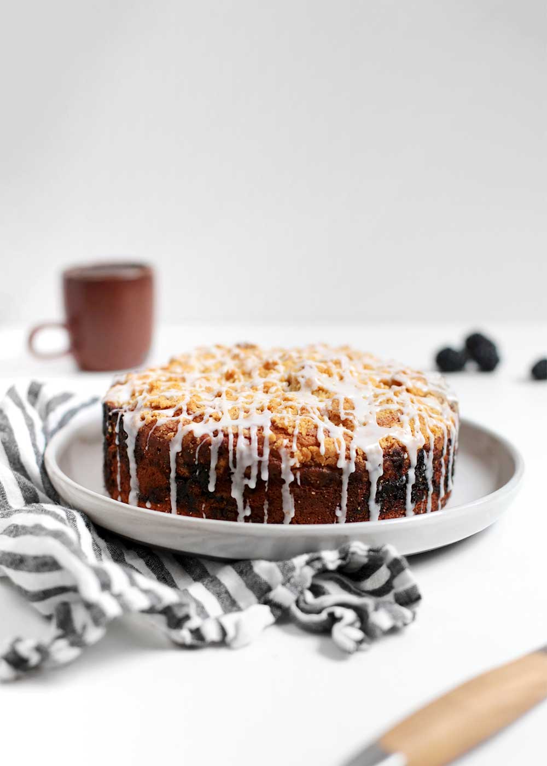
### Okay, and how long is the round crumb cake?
About 205 mm.

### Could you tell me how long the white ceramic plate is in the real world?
About 248 mm.

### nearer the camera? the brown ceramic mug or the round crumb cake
The round crumb cake.

